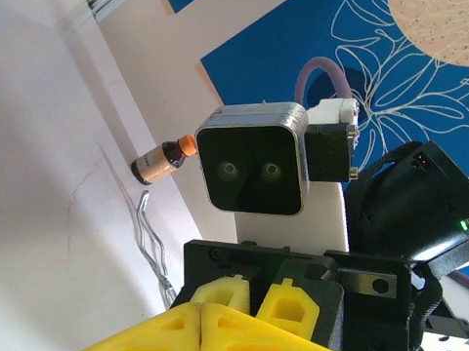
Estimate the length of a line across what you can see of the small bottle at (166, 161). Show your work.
True span ≈ 4.3 cm
Edge pixels: (157, 146), (172, 171)
Apparent span = √((172 - 157)² + (171 - 146)²) = 29 px
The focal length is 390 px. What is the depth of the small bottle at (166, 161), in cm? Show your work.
Distance from the camera = focal length × true span / apparent span = 390 × 4.3 / 29 = 57.8 cm
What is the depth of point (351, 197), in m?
0.229
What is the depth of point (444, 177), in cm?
19.9
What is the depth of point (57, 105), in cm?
49.5
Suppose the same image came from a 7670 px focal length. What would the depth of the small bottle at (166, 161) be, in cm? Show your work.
Distance from the camera = focal length × true span / apparent span = 7670 × 4.3 / 29 = 1137.3 cm
